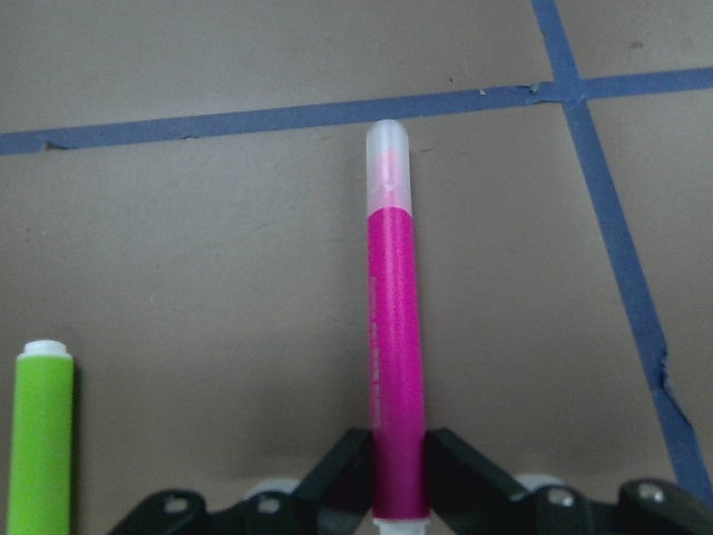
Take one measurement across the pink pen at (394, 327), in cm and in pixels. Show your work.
True size ≈ 1.5 cm
Edge pixels: (370, 328), (418, 327)
Apparent size = √((418 − 370)² + (328 − 327)²) = 48 px
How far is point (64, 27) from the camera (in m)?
0.221
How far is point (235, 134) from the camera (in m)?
0.200
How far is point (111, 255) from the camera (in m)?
0.183
